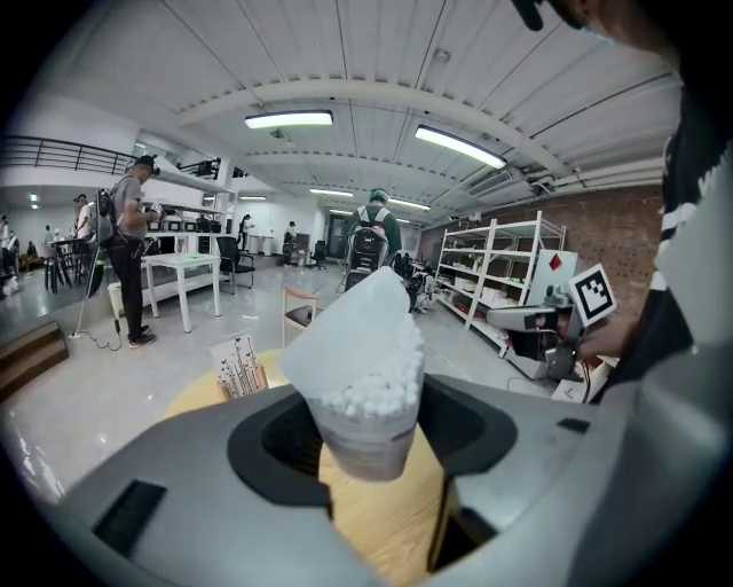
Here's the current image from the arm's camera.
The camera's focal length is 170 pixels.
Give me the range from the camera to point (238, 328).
~1.69 m.

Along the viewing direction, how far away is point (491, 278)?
~2.51 m.

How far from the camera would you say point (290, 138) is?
~2.10 m.

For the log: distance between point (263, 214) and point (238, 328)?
~4.93 m.

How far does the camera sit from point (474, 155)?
~1.63 m.

